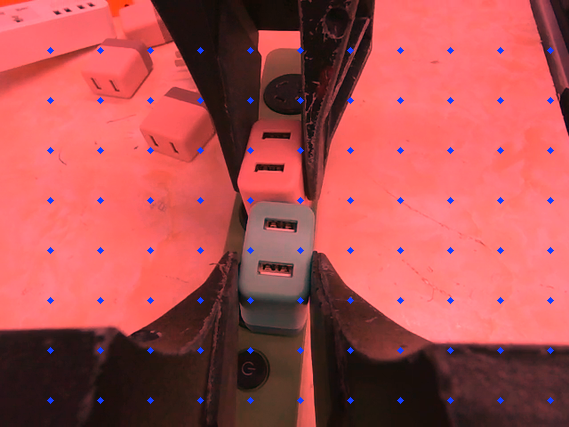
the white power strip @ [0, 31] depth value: 31.1cm
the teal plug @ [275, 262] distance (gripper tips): 1.3cm
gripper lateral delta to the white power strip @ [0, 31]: 22.7cm to the left
